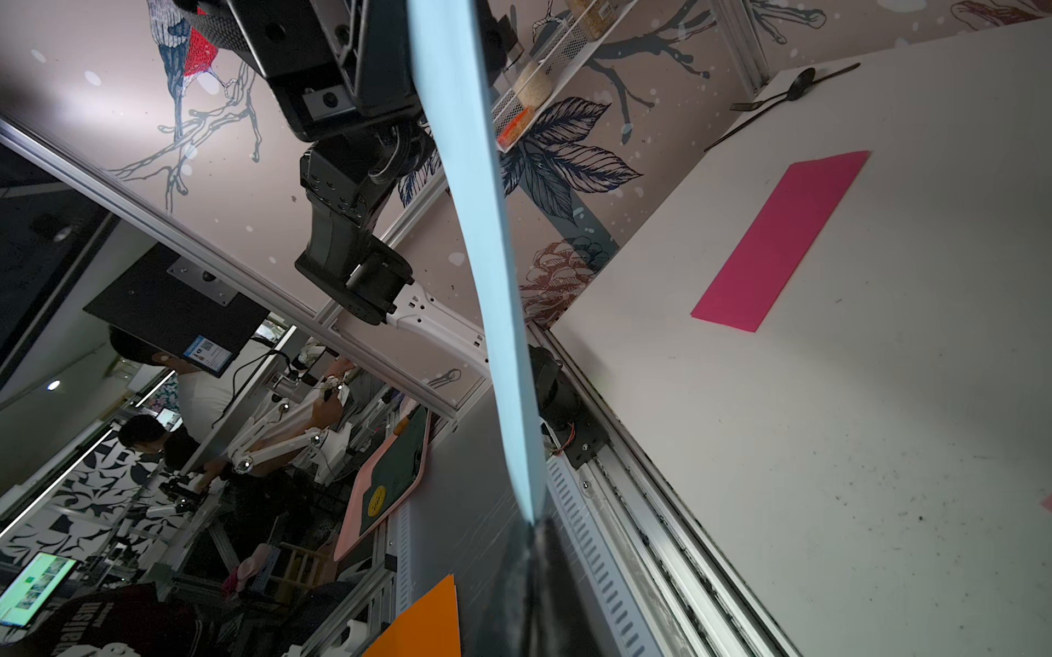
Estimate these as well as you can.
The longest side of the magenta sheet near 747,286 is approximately two hundred ninety-nine millimetres.
